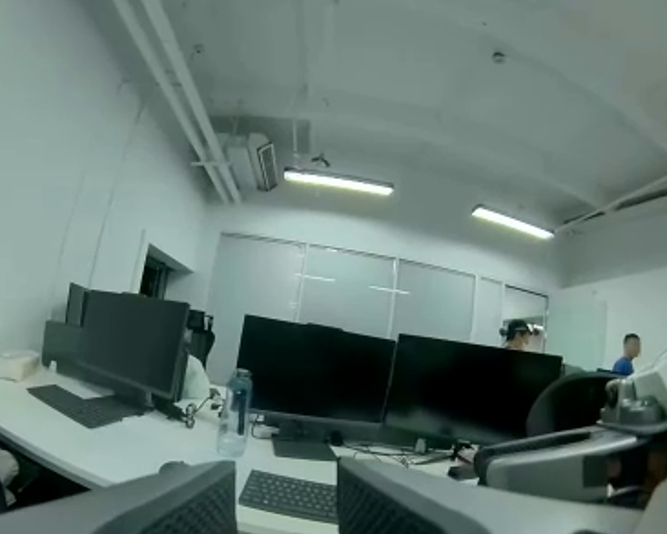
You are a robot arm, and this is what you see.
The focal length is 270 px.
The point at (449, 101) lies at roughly 2.69 meters from the camera.
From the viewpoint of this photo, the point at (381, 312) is 3.46 meters away.
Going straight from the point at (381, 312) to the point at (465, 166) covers 2.23 meters.
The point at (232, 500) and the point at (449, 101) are 3.41 meters apart.
